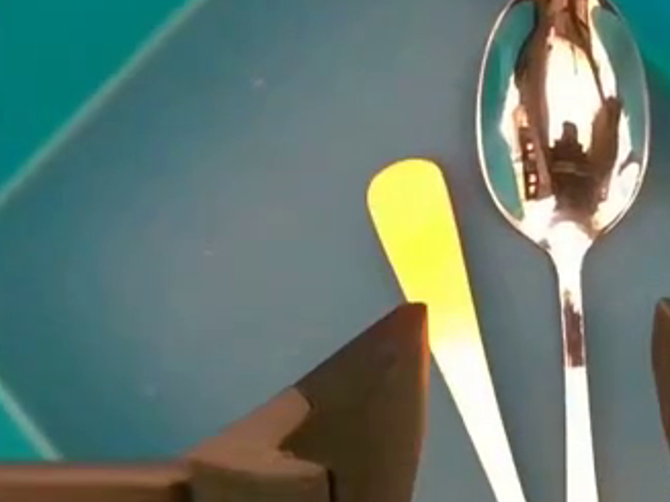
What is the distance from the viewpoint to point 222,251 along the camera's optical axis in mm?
164

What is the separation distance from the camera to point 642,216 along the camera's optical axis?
133 mm

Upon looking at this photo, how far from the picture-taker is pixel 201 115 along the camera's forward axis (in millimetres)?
164

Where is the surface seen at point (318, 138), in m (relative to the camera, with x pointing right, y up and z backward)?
(-0.003, 0.026, -0.155)

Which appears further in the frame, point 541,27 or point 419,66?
point 419,66

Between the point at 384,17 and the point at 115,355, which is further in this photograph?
the point at 115,355

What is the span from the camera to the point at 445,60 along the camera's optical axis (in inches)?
5.70

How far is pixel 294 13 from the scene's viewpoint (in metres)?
0.156

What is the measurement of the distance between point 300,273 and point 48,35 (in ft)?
0.241

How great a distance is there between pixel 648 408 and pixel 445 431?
45mm

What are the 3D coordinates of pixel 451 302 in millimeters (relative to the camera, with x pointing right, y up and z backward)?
(25, -11, -143)

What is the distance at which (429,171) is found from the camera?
0.474ft

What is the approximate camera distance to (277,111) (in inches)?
6.22

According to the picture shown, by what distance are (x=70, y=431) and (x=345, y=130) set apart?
0.327 ft

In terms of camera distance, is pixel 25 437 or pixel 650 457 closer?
pixel 650 457

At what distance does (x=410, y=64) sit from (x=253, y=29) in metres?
0.039

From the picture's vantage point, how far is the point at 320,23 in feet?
0.504

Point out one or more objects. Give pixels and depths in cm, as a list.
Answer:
- dark blue bin (115,113): 17.1 cm
